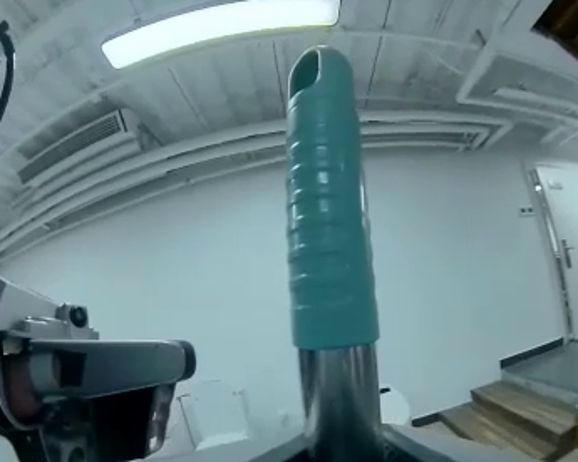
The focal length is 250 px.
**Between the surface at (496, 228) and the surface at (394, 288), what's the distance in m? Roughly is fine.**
1.2

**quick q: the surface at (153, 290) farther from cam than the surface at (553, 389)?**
Yes

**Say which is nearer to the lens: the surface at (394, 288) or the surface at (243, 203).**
surface at (394, 288)

